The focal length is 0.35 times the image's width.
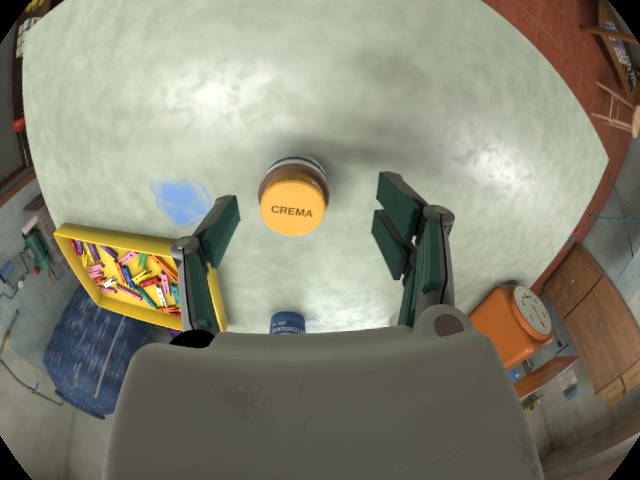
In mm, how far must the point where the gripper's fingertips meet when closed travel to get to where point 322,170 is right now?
125

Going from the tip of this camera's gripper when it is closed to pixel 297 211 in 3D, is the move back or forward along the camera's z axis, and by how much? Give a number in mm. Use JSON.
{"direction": "forward", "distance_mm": 78}

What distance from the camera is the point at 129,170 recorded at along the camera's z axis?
0.722 feet

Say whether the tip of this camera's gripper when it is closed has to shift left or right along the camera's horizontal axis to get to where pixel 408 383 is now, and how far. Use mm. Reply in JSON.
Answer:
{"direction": "right", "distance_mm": 22}

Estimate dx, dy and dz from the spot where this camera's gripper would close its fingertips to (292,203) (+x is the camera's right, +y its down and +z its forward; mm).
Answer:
(-18, -18, 73)

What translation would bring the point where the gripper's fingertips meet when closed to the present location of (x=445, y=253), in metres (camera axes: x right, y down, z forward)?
(0.048, 0.019, -0.064)

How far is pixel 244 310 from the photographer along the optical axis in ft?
1.383

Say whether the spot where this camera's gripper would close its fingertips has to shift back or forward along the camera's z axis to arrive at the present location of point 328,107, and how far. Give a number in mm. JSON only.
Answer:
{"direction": "forward", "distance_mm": 75}

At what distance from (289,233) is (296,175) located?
59 millimetres

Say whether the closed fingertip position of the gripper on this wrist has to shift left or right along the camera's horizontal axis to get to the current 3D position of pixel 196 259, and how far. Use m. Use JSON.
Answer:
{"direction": "left", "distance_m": 0.043}

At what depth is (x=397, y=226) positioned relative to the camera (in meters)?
0.107

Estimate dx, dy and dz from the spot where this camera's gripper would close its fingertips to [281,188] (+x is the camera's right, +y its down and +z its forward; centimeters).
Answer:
(-2.6, -3.0, 6.3)

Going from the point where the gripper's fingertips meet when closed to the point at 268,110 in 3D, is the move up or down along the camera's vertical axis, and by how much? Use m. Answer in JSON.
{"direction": "up", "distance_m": 0.118}

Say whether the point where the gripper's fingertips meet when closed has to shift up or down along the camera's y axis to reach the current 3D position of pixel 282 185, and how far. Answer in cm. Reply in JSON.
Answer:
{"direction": "up", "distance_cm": 3.2}

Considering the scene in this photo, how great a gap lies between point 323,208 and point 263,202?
0.182 ft

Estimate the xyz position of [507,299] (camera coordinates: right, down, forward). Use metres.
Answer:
(0.442, 0.140, 0.391)

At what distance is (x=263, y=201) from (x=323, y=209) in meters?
0.056

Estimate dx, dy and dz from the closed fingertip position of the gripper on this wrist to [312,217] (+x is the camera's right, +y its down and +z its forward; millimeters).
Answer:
(0, -6, 84)

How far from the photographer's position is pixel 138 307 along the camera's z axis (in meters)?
0.406

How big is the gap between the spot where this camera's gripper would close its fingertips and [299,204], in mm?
77
